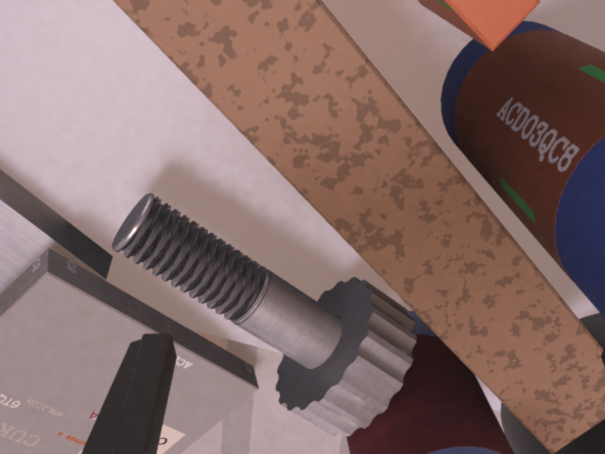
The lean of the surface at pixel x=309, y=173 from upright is 90°.
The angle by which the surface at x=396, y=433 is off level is 90°.
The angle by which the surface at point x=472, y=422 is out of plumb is 0°.
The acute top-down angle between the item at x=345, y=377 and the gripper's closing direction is 41°.
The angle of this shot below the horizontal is 63°.
